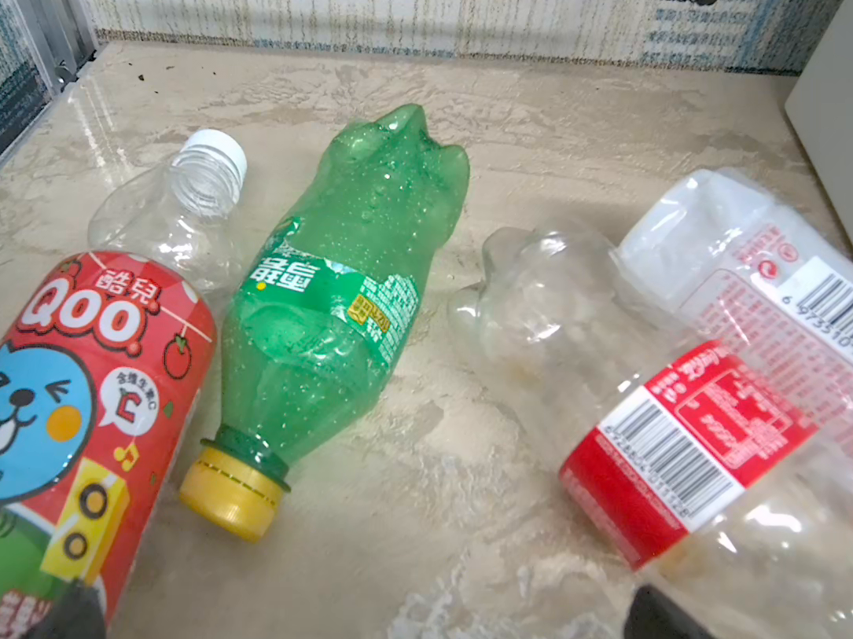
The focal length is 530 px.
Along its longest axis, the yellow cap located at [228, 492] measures 1.1 inches.
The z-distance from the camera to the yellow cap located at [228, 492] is 6.0 inches.
